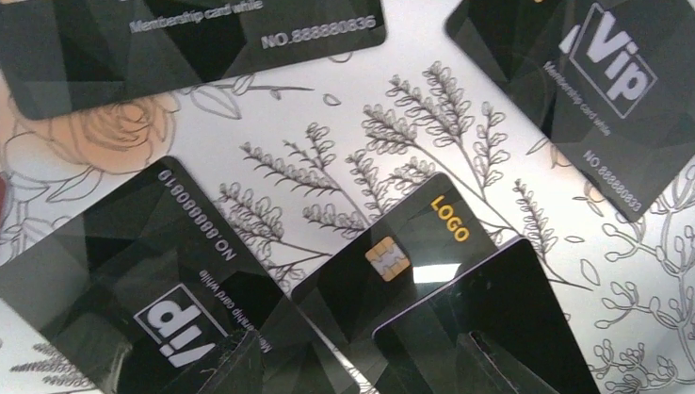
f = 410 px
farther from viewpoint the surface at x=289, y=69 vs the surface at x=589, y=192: The surface at x=589, y=192
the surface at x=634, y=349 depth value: 0.13 m
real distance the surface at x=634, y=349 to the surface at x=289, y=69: 0.14 m
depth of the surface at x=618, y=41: 0.11 m
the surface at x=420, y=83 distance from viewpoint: 0.10 m
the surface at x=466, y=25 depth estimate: 0.10 m
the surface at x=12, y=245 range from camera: 0.10 m
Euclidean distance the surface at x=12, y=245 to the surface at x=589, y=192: 0.15 m
